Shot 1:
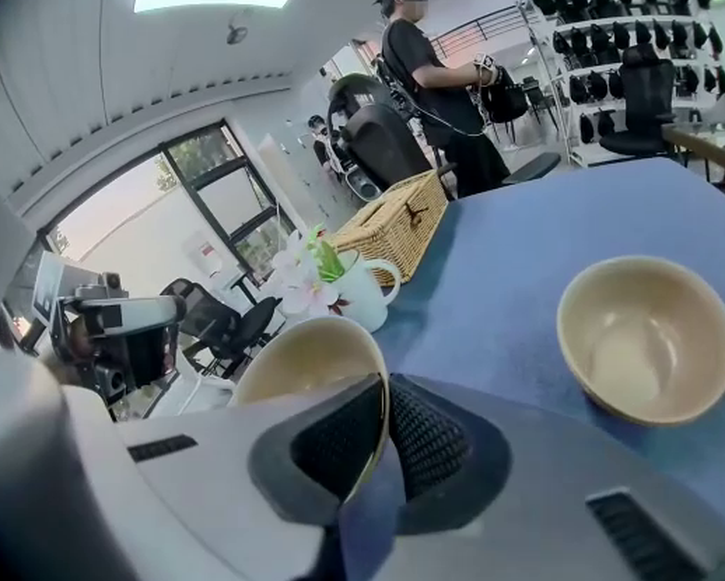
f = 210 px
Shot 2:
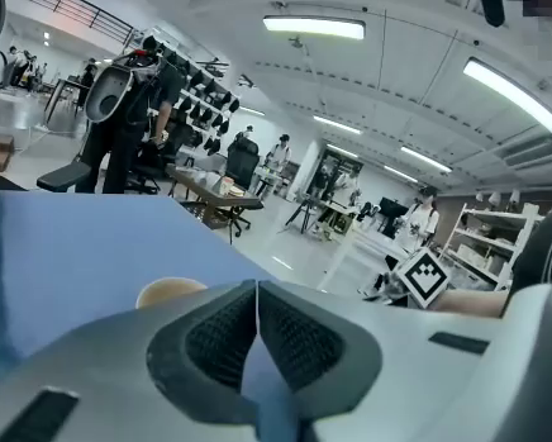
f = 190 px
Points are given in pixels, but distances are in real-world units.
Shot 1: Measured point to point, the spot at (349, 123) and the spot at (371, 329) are 21 inches apart.
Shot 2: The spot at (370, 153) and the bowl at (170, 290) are 197 inches apart.
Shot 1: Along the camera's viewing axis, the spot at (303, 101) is 107 inches out.
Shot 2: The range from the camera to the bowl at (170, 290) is 10 inches.
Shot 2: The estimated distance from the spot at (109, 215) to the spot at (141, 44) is 95 inches.
